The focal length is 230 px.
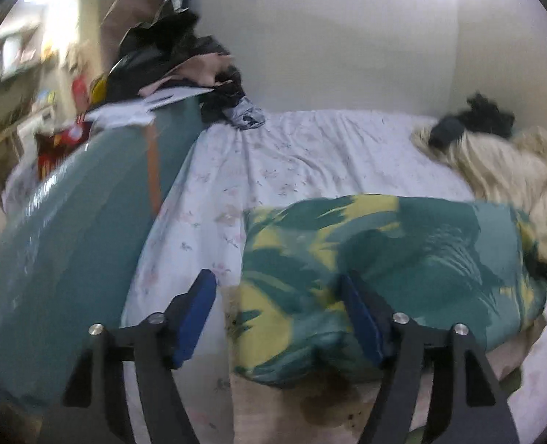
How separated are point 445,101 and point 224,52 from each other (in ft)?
4.494

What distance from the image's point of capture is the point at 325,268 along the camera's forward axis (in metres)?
0.108

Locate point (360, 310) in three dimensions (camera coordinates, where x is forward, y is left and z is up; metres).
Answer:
(0.081, -0.035, -0.036)

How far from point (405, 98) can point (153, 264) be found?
143.0 centimetres

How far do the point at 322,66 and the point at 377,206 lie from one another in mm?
1117

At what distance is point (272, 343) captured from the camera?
0.300 ft

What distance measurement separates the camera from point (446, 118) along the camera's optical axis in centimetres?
66.3

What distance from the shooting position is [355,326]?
83 millimetres

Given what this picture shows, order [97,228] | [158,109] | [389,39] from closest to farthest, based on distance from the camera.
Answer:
[97,228]
[158,109]
[389,39]

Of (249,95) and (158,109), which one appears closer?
(158,109)

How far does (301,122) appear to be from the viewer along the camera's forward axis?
2.753ft

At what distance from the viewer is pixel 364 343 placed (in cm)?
7.2

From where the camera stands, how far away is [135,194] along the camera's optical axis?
313 millimetres

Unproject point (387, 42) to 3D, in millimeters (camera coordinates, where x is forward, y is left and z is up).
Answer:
(798, -605, 953)

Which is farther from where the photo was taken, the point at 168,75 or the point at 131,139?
the point at 168,75

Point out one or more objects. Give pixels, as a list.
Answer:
- teal padded bag (64, 244)

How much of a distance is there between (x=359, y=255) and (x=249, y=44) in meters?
1.115

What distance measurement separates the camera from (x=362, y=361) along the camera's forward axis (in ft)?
0.268
